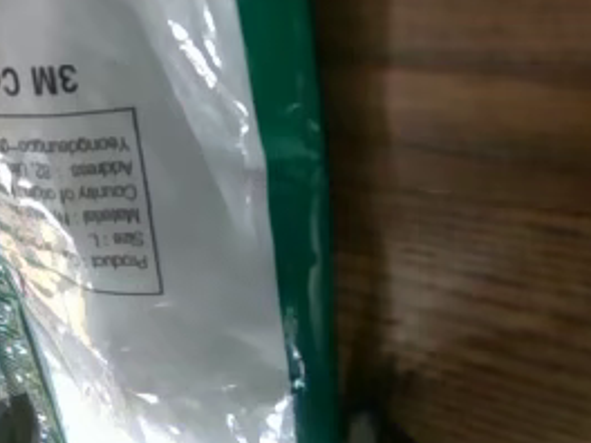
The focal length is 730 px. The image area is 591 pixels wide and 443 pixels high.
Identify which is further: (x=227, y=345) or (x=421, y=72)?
(x=227, y=345)

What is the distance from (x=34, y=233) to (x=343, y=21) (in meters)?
0.05

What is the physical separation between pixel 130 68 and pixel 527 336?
0.05 m

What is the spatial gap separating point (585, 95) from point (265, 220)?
0.03m

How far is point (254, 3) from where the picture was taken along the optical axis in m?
0.07

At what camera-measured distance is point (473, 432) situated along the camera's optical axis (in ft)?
0.30

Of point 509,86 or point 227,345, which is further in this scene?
point 227,345

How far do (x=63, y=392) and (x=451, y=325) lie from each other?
0.07m

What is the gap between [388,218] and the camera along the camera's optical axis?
0.08 m

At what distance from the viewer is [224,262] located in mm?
86

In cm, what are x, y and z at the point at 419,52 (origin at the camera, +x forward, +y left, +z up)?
(7.1, -1.2, 1.6)

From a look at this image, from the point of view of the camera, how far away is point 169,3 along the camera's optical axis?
0.07 m

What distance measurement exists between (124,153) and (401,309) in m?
0.04

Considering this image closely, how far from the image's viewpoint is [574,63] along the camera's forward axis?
6.5cm

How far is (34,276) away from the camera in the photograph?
0.10m

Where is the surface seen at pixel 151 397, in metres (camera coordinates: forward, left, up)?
(0.103, 0.021, -0.025)

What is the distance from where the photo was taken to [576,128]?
68 mm

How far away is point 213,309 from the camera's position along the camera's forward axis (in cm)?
9.0

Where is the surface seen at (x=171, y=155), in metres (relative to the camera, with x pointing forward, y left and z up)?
(0.079, 0.014, 0.007)
